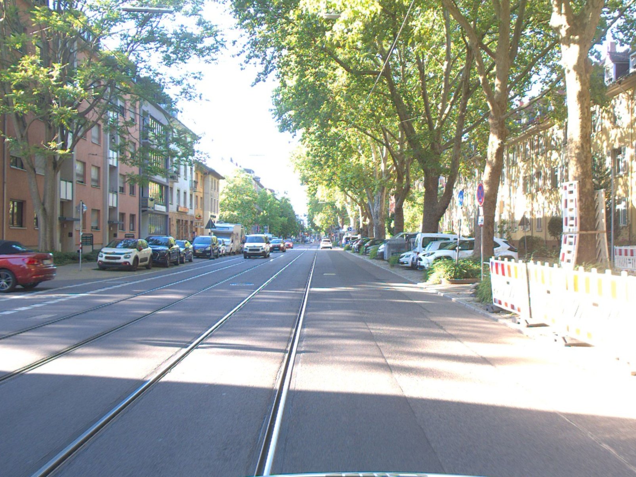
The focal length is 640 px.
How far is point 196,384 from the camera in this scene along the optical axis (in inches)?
267

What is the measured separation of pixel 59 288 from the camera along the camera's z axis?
1934 cm

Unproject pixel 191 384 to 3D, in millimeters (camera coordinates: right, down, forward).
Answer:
(-1318, 1454, 6781)

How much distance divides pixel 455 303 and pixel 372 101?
23.1 m

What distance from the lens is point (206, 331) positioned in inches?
420

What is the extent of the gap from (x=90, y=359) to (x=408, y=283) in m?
15.9

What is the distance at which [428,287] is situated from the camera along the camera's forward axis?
69.5ft

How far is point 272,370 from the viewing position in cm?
754

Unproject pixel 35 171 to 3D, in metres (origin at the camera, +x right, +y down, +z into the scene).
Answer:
(-13.40, -3.01, 30.96)

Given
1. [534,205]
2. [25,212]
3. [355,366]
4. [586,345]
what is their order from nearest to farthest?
[355,366] → [586,345] → [25,212] → [534,205]

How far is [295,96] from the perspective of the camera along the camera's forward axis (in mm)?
31610

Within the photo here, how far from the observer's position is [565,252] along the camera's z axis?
1472cm

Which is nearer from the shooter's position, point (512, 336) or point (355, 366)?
point (355, 366)

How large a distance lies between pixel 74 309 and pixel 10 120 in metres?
19.0

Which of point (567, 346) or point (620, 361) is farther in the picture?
point (567, 346)

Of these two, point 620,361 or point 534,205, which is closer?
point 620,361

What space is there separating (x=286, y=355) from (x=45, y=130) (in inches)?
1288

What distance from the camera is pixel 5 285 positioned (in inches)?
704

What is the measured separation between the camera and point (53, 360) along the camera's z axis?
8215 mm

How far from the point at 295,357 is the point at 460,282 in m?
14.2

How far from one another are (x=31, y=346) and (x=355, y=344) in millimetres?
4573

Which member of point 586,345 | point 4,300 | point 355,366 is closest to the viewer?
point 355,366

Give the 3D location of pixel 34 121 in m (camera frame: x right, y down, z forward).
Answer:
(-12.85, -5.08, 29.65)
